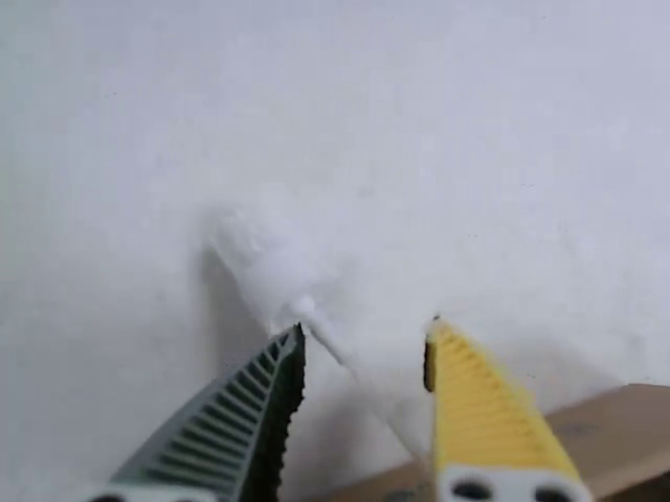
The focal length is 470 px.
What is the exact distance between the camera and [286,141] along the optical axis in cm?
15.6

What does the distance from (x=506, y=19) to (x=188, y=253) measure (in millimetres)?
140

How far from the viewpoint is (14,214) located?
0.14 metres

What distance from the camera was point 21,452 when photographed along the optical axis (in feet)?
0.42

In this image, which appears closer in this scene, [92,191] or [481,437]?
[481,437]

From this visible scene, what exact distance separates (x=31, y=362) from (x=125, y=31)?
0.350 ft

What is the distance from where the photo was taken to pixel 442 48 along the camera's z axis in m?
0.17

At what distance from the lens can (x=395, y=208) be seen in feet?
0.51

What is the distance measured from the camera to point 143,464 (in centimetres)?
8.2

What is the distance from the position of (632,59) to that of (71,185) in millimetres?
202

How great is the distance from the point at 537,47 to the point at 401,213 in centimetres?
8.2

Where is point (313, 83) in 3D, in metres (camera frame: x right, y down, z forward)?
(-0.008, -0.058, 0.161)

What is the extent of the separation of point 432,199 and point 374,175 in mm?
21

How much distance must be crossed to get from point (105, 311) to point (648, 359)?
6.89 inches

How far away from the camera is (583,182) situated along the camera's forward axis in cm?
16.6

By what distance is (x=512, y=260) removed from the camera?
0.520ft

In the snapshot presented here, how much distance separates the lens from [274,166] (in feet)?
0.51

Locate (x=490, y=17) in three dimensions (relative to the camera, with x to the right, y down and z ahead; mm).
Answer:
(56, -85, 172)

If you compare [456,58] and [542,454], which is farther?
[456,58]

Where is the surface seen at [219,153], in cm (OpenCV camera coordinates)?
(-3.8, -3.2, 15.3)
